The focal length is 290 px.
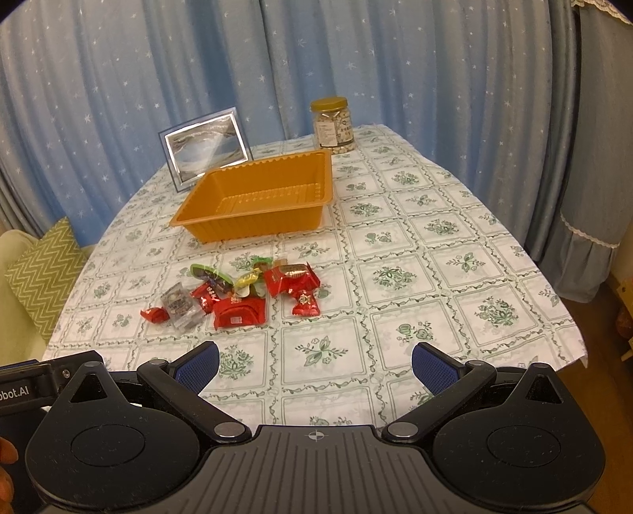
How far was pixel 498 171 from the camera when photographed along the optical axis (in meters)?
1.124

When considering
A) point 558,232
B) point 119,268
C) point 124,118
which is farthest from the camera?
point 558,232

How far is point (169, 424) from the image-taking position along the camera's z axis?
5.4 cm

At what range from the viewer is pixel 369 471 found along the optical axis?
0.045 metres

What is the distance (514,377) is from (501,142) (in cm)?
136.0

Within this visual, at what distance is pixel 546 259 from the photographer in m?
1.147

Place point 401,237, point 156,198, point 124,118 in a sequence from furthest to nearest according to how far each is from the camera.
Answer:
point 124,118 → point 156,198 → point 401,237

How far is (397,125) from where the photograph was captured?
96.8 centimetres

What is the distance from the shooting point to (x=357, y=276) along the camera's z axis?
376 mm

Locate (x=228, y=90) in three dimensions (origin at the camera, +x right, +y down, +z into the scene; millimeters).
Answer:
(-297, -624, 840)

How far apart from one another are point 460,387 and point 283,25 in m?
0.997

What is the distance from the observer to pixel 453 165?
1.007 metres

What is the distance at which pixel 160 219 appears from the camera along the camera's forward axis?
0.606m

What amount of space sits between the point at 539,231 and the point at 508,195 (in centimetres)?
25.5

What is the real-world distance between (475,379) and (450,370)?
0.021 meters

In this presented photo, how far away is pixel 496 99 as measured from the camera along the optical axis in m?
0.876

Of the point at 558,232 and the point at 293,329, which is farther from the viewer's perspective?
the point at 558,232

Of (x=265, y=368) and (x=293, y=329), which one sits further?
(x=293, y=329)

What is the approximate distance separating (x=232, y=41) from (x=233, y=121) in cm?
30.2

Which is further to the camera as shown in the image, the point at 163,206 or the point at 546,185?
the point at 546,185

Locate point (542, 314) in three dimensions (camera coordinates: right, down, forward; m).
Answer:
(0.263, 0.047, 0.267)

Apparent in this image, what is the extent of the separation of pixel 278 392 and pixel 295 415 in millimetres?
32

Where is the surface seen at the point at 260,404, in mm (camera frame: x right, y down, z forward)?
(-54, 127, 265)
